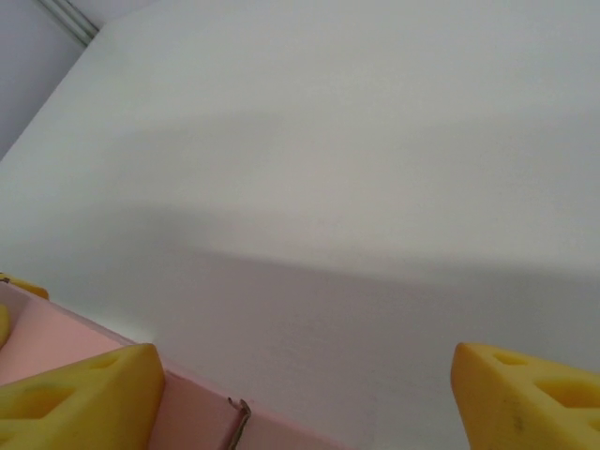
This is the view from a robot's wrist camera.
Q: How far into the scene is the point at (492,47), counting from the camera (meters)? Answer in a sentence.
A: In camera coordinates, the point at (492,47) has a depth of 0.232 meters.
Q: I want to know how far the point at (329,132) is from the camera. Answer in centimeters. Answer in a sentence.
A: From where the picture was taken, the point at (329,132) is about 25.9 centimeters away.
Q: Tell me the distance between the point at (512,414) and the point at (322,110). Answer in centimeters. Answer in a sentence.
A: The point at (512,414) and the point at (322,110) sit about 23.9 centimeters from each other.
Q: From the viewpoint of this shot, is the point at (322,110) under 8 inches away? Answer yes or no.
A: no
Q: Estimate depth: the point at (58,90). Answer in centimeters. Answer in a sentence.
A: In camera coordinates, the point at (58,90) has a depth of 58.7 centimeters.
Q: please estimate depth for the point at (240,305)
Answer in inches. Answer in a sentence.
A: The distance between the lens and the point at (240,305) is 8.6 inches.
